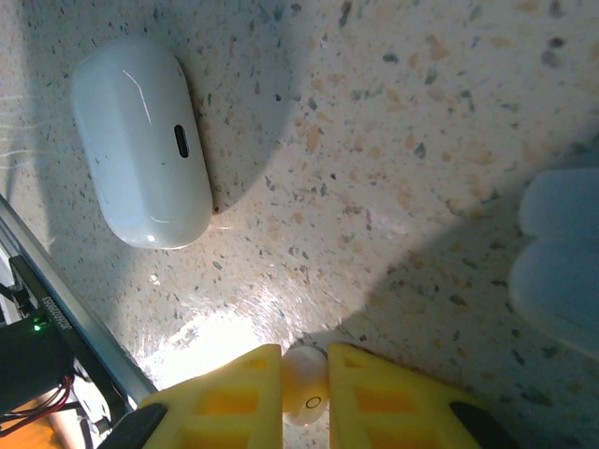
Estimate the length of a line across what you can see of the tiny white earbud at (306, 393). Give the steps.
Real size ≈ 2.1 cm
Edges: (306, 345), (306, 426)
Size in the image = 426 − 345 = 81 px
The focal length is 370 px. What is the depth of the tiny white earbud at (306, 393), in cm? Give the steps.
Distance = focal length × real size ÷ size in the image = 370 × 2.1 ÷ 81 = 9.6 cm
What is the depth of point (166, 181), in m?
0.097
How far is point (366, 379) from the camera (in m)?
0.072
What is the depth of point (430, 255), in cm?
7.0
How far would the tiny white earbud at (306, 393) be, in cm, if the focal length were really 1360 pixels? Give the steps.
Distance = focal length × real size ÷ size in the image = 1360 × 2.1 ÷ 81 = 35.3 cm
